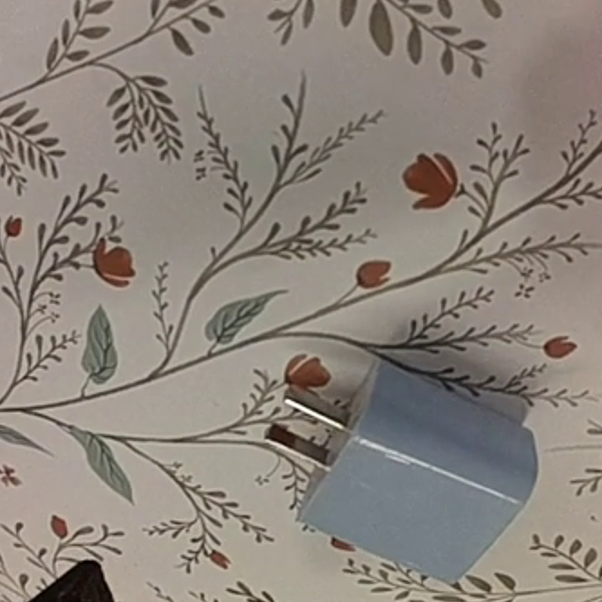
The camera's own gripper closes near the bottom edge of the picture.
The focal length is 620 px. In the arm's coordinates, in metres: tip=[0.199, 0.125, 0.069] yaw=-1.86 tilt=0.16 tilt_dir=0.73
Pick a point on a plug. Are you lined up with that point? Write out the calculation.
Plug: pixel (425, 474)
Where the gripper would land: (393, 474)
Offset right in the picture ≈ 0.007 m
Offset up in the picture ≈ 0.001 m
Picture right, in the arm's axes = (cos(yaw), sin(yaw)) = (cos(-1.86), sin(-1.86)) = (-0.285, -0.958)
Picture up, in the arm's axes = (-sin(yaw), cos(yaw)) = (0.958, -0.285)
Move = offset right · picture right + offset up · picture up = 0.007 · (-0.285, -0.958) + 0.001 · (0.958, -0.285) = (-0.001, -0.007) m
Goal = tip + move = (0.199, 0.125) + (-0.001, -0.007) = (0.198, 0.118) m
Distance to move = √((-0.001)² + (-0.007)²) = 0.007 m
Lined up (within 0.02 m)? 0.007 < 0.02, so yes
